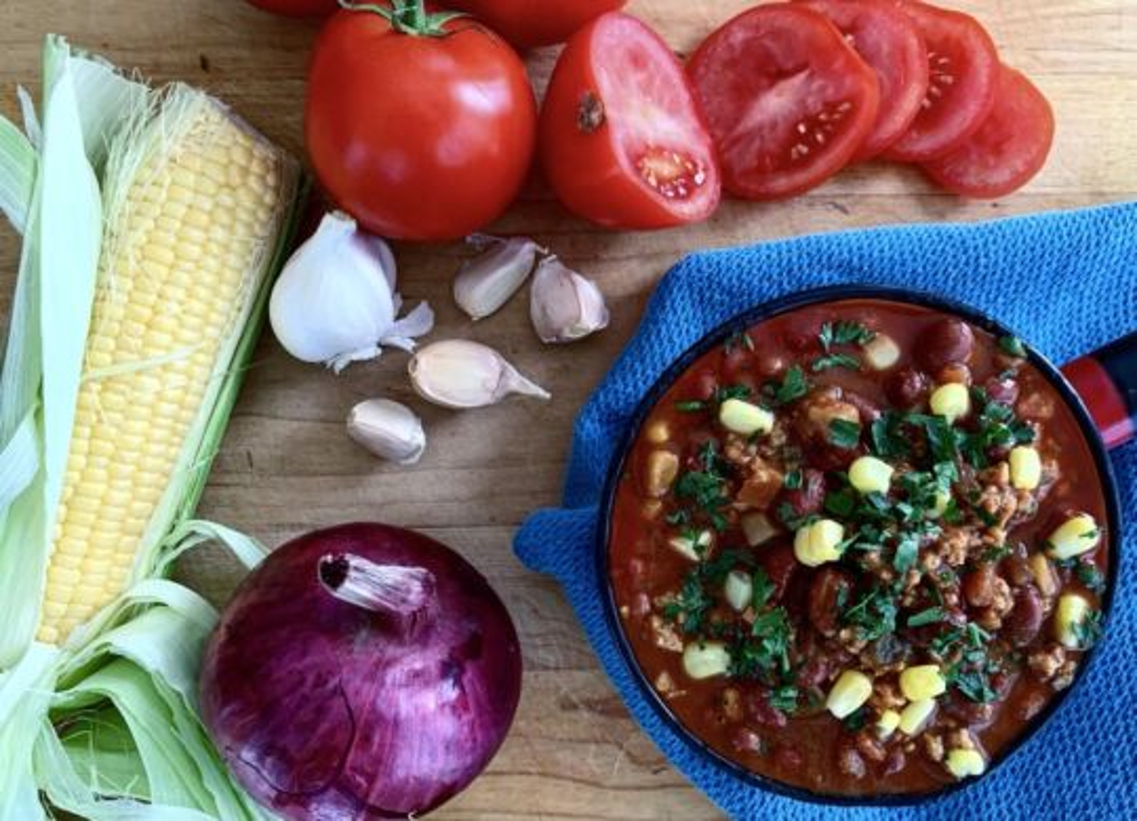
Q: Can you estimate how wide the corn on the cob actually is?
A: about 0.044 metres
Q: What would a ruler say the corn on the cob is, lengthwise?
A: about 0.173 metres
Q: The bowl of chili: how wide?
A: about 0.146 metres
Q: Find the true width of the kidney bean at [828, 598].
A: about 0.011 metres
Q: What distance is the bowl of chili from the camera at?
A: about 0.514 metres
